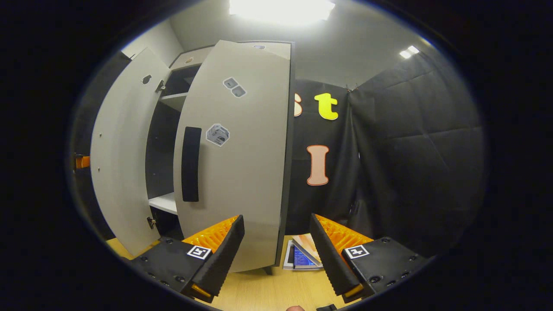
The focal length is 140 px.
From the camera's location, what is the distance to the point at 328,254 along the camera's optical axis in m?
0.074

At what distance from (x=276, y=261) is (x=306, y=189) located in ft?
2.387

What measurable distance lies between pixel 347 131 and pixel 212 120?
1.047m

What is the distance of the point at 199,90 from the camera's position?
257mm

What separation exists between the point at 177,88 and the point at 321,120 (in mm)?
1002

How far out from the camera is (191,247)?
2.45 inches

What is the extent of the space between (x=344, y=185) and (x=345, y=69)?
4.091ft

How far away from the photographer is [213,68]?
0.861 feet

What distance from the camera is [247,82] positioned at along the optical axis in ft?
0.960

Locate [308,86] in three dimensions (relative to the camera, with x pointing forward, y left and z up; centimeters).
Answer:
(104.0, -27.3, 72.5)

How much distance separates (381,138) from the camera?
70.0 centimetres

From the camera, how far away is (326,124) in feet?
3.353

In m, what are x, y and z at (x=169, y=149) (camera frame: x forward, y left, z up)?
(0.479, 0.487, 0.048)

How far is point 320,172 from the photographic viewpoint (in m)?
0.997

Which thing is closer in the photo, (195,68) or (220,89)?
(220,89)

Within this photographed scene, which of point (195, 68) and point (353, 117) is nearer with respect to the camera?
point (195, 68)

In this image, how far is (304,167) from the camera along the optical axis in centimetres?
99.2

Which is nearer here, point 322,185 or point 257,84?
point 257,84

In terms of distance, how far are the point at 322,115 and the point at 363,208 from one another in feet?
2.847

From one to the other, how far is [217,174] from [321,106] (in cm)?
104.3

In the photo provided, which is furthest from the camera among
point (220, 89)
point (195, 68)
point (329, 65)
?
point (329, 65)

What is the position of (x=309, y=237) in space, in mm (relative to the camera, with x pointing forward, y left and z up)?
(625, -172, -488)

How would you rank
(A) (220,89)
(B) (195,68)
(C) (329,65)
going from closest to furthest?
1. (A) (220,89)
2. (B) (195,68)
3. (C) (329,65)
